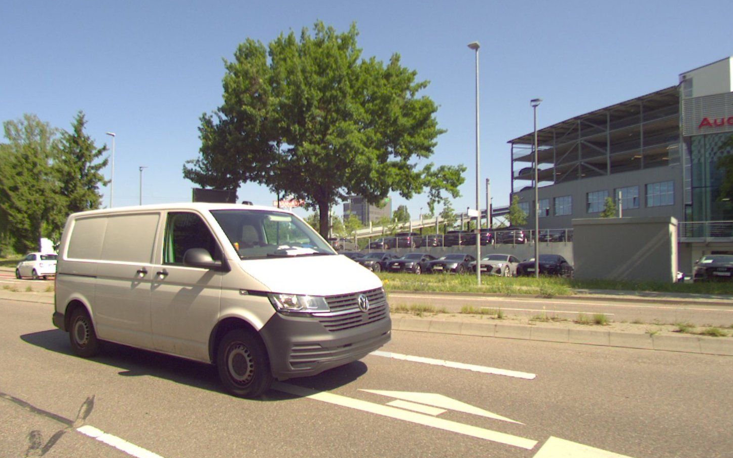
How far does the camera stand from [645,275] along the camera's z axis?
72.9ft

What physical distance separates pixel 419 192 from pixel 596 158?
196 feet

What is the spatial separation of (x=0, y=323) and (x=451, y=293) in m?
14.1

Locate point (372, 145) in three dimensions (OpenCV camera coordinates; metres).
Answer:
(0.29, -4.37, 27.34)

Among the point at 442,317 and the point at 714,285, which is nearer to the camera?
the point at 442,317

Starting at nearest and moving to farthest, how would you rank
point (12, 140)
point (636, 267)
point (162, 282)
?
point (162, 282)
point (636, 267)
point (12, 140)

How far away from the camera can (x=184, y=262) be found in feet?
17.5

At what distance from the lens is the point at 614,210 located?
58748 millimetres

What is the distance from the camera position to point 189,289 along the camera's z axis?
507cm

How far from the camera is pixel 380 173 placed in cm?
2301

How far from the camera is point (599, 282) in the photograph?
21.6m

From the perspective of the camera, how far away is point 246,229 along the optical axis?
6.86 m

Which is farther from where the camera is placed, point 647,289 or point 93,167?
point 93,167

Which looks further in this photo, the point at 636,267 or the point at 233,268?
the point at 636,267

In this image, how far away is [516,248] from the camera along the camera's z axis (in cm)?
4111

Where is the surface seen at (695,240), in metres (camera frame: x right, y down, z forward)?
(20.45, 0.70, 33.87)

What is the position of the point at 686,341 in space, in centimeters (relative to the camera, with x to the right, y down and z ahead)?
(405, 141, 689)

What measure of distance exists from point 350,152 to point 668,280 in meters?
13.8

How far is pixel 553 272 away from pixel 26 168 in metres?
47.7

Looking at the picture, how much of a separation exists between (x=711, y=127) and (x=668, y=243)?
17885 mm

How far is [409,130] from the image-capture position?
80.1 ft

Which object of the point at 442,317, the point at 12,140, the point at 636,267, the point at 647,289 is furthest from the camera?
the point at 12,140

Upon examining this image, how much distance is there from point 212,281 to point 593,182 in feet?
274
